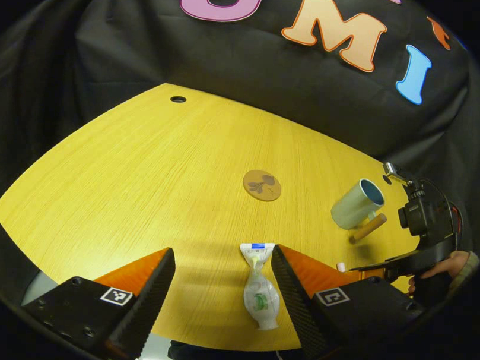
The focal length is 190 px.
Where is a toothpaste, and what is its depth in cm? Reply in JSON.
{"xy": [260, 293], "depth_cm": 20.3}
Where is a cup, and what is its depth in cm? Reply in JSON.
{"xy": [357, 204], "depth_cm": 30.3}
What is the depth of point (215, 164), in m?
0.417
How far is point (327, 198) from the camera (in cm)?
42.2
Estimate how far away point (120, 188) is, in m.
0.306
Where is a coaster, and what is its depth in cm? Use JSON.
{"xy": [261, 185], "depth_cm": 40.1}
